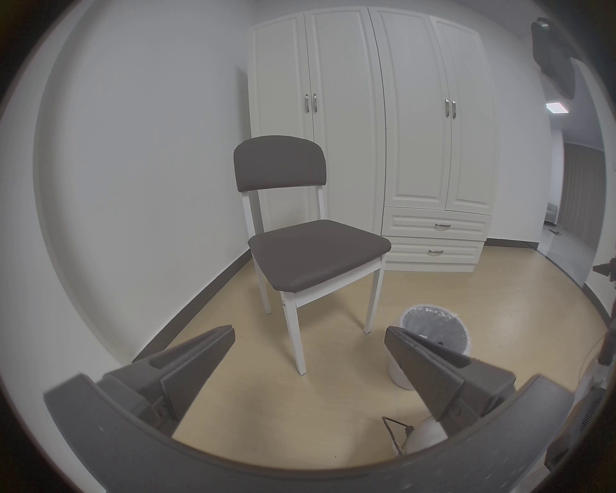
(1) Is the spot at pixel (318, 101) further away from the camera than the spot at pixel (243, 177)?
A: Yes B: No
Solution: A: Yes
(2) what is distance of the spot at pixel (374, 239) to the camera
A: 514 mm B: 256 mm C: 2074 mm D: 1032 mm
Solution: A: 514 mm
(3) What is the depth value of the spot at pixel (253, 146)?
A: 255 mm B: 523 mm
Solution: B: 523 mm
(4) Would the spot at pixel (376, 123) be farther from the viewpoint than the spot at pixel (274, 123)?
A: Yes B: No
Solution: B: No
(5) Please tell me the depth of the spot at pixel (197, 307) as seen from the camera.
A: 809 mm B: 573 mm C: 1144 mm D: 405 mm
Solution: A: 809 mm
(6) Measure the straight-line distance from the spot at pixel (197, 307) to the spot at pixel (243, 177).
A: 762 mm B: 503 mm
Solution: A: 762 mm
